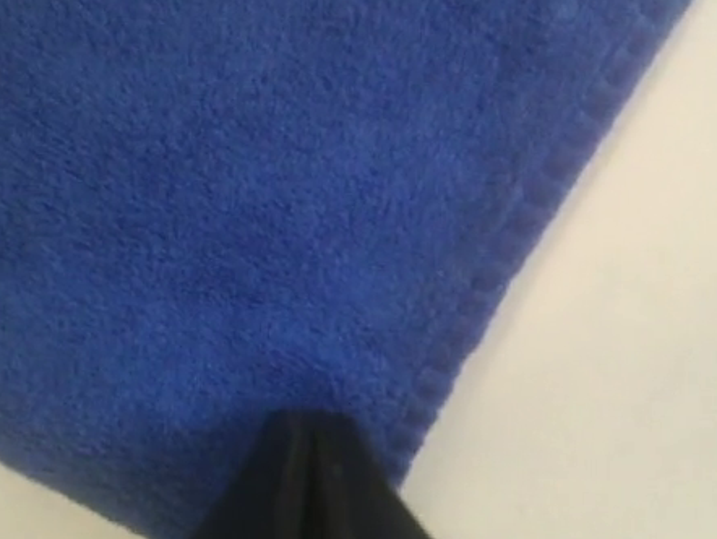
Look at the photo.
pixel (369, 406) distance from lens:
12.5 cm
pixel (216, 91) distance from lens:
11.8 cm
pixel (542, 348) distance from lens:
12.9 cm
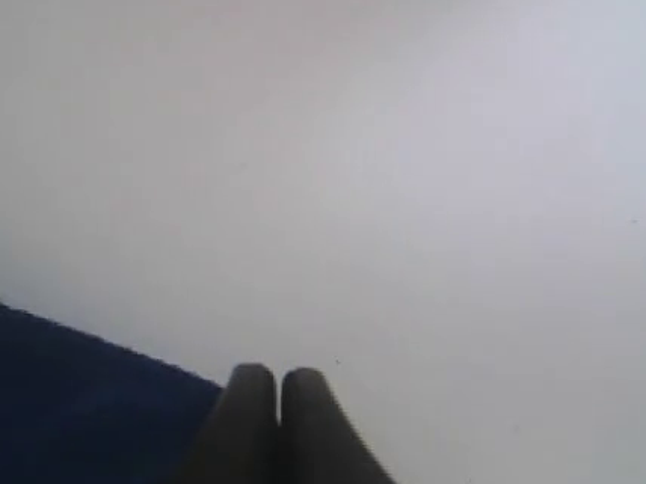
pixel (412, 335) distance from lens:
29.2 cm
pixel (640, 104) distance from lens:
38.2 cm
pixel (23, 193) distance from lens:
24.3 cm
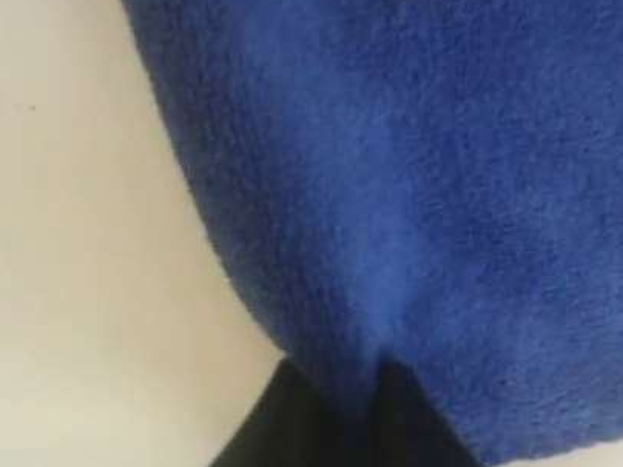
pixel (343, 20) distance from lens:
11.1 cm
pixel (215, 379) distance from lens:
13.1 cm
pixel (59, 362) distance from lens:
12.9 cm
